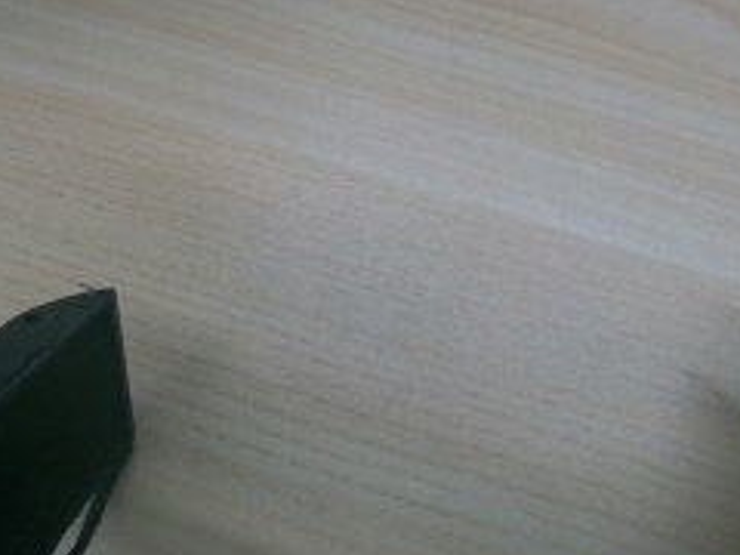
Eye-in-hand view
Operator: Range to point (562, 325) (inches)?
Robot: 4.2 in, roughly.
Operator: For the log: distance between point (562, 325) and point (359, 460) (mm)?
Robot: roughly 38 mm
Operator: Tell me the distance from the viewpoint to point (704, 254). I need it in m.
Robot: I'd say 0.111 m.
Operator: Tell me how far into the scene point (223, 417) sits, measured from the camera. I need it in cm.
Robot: That's 9.9 cm.
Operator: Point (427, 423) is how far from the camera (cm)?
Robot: Depth: 9.9 cm.
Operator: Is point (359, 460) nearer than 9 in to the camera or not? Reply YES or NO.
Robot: YES
